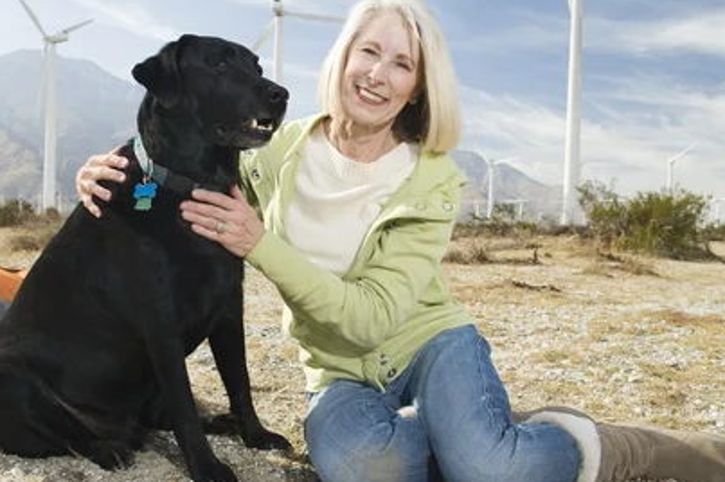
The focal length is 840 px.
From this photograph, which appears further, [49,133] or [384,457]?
[49,133]

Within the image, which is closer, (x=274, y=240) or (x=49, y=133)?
(x=274, y=240)

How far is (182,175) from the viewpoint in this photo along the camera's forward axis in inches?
106

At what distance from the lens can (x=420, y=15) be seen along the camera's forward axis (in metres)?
2.94

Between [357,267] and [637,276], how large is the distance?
832 cm

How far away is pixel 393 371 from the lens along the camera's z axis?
117 inches

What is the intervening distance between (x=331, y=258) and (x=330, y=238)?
0.07 meters

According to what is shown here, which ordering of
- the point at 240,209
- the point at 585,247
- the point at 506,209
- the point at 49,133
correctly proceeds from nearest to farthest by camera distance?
the point at 240,209, the point at 585,247, the point at 506,209, the point at 49,133

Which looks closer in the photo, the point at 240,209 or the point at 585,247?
the point at 240,209

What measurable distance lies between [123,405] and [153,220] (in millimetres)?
708

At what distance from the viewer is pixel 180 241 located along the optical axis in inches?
103

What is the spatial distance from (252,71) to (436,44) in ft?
2.13

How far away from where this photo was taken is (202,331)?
275cm

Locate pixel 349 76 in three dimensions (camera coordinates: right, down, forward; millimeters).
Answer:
(-45, -576, 2932)

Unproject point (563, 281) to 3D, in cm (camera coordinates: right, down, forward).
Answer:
(222, 45, 940)

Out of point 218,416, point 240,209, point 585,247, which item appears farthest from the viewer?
point 585,247

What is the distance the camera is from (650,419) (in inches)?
148

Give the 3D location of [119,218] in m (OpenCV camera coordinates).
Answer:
(-0.80, -0.07, 2.70)

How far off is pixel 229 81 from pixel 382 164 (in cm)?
61

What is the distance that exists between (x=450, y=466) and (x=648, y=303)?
5.65m

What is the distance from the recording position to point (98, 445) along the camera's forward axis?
2.85 m

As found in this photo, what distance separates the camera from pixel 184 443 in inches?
104

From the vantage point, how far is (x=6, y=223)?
1679cm
